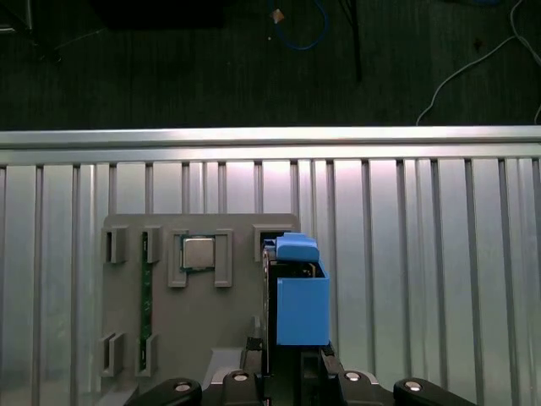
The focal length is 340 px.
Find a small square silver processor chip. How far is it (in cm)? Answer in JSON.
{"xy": [199, 252], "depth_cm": 34.1}
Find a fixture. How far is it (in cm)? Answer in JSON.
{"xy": [241, 331], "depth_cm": 34.8}
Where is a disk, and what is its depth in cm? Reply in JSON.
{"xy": [302, 298], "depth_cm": 12.5}
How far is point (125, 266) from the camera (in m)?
0.346
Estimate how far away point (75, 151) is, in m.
0.358
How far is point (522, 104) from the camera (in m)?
1.238
